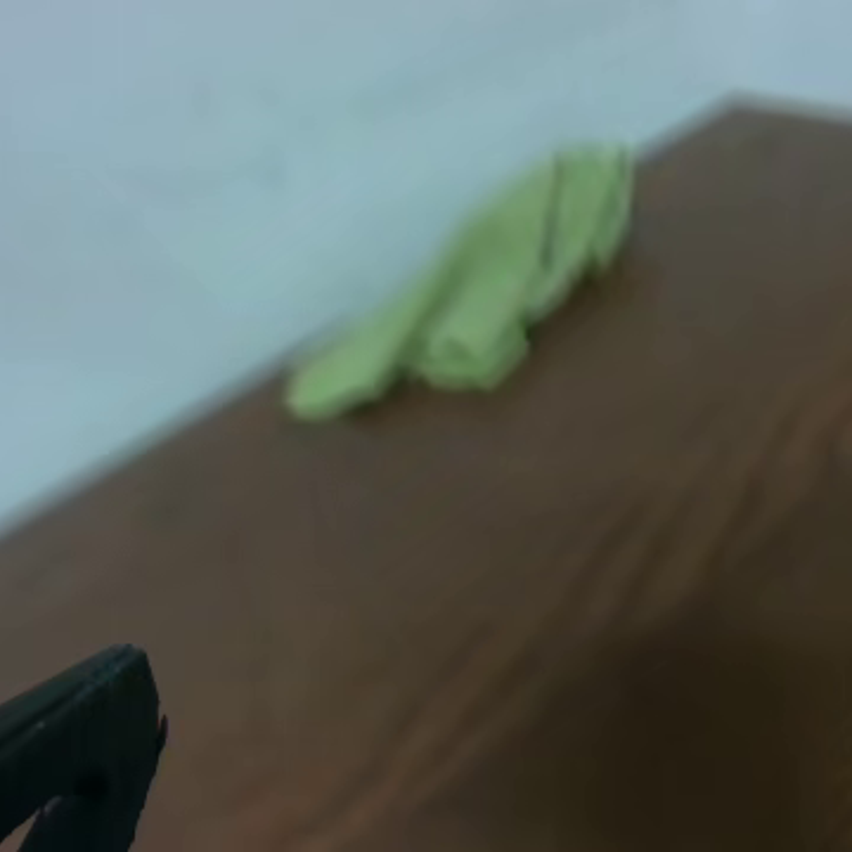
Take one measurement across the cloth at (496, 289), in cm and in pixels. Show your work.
Real size ≈ 22.7 cm
Endpoints: (368, 401), (631, 173)
Size in the image = sqrt((631 - 368)^2 + (401 - 173)^2) = 348 px
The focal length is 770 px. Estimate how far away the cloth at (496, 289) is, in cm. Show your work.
Depth = focal length * real size / size in the image = 770 * 22.7 / 348 = 50.2 cm
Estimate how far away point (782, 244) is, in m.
0.470
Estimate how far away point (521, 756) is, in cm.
27.5
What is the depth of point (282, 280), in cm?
53.6
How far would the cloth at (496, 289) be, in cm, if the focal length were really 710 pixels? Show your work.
Depth = focal length * real size / size in the image = 710 * 22.7 / 348 = 46.3 cm
